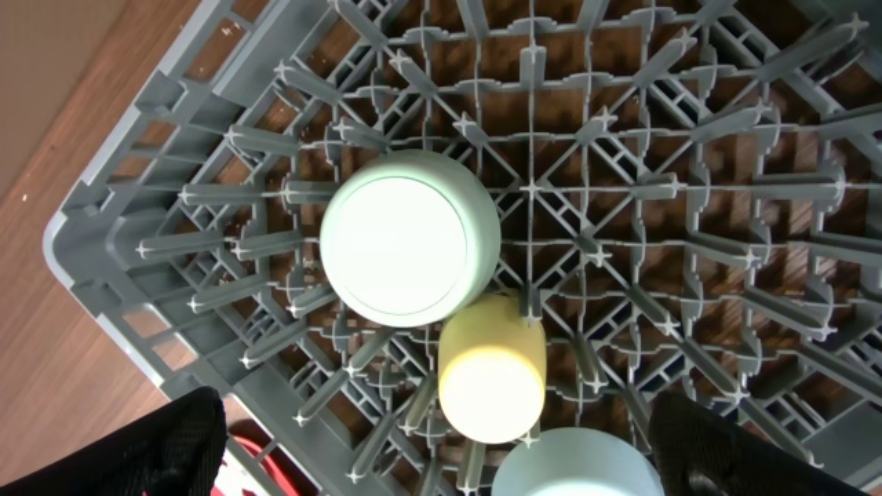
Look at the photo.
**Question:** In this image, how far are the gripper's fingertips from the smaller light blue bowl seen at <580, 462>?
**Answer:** roughly 228mm

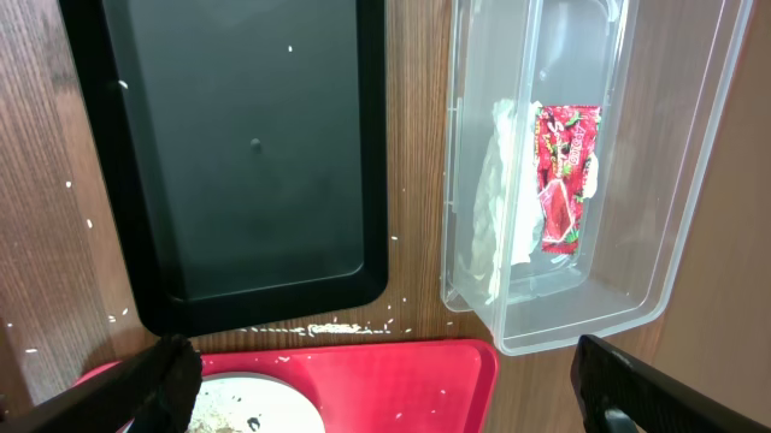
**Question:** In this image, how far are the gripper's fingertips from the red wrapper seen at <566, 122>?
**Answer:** roughly 309mm

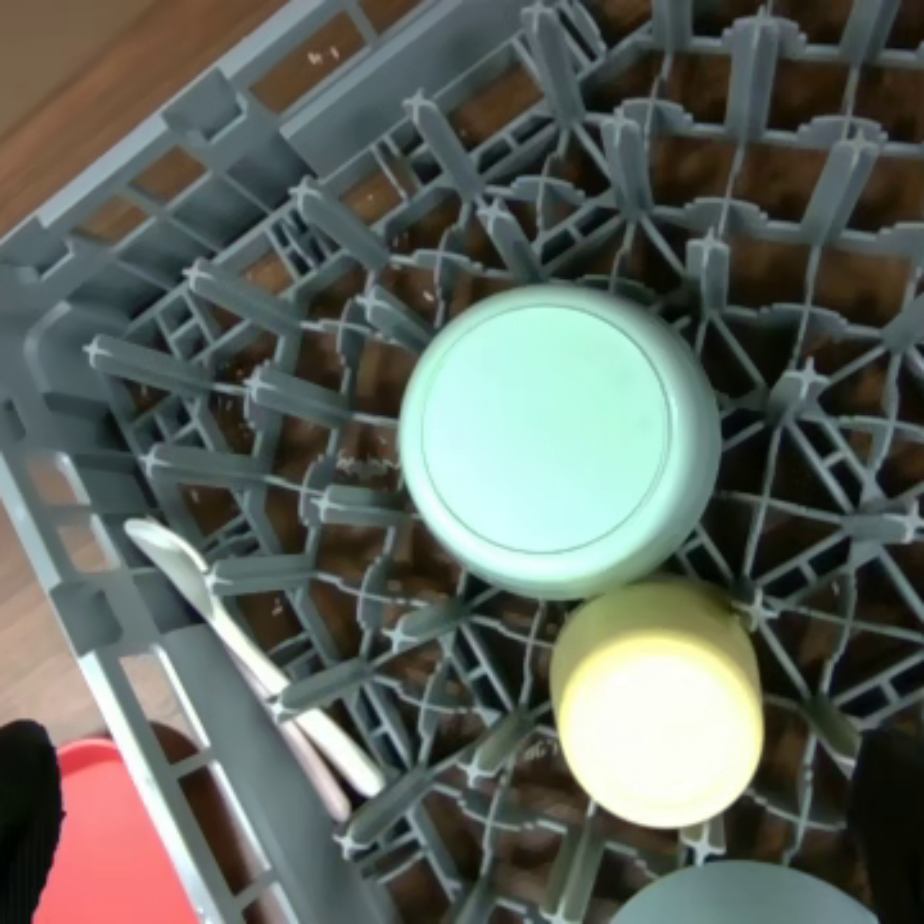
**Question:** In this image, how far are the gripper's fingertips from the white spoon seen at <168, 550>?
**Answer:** roughly 288mm

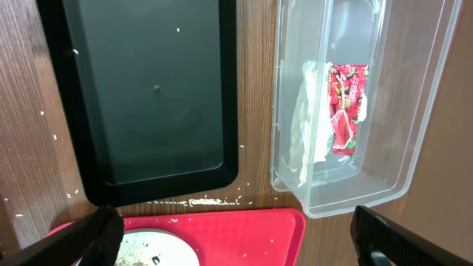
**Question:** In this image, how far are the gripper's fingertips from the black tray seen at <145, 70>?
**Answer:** roughly 246mm

